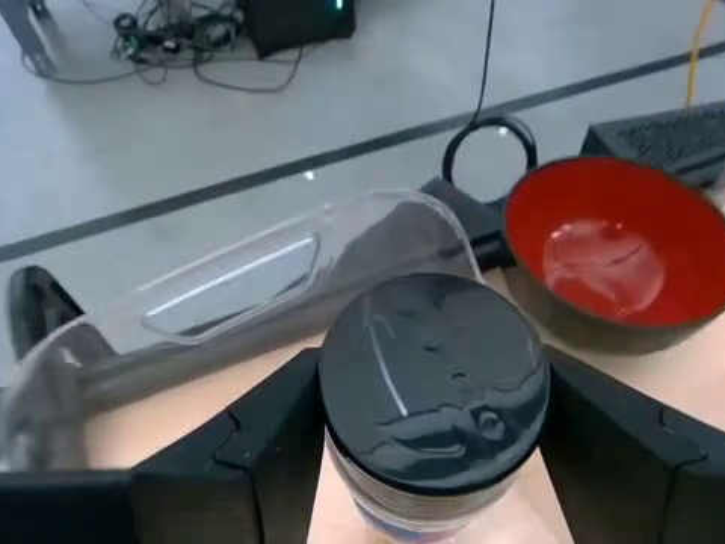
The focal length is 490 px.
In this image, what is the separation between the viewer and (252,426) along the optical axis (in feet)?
0.23

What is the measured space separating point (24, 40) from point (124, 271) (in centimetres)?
127.9

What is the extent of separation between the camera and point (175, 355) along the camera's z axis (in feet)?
0.83

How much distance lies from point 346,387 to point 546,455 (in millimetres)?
42

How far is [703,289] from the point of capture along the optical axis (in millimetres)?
224

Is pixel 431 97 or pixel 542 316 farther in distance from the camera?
pixel 431 97

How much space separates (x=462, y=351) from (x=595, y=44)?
2430 millimetres

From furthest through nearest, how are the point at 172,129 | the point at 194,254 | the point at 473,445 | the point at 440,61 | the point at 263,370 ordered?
the point at 440,61 > the point at 172,129 > the point at 194,254 > the point at 263,370 > the point at 473,445

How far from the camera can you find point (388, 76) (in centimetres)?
196.9

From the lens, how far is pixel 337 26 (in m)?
2.14

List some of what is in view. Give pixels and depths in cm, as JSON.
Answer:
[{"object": "small jar", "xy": [434, 377], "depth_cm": 8.3}]

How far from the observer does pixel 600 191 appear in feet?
0.88

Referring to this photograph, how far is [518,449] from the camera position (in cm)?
7.7

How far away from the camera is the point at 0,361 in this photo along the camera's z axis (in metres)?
1.26

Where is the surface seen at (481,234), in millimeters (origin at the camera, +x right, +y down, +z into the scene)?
(71, -22, 291)

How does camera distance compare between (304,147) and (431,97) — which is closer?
(304,147)

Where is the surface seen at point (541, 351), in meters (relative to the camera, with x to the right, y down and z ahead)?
(0.032, 0.014, 0.087)

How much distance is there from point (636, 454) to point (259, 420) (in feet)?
0.17
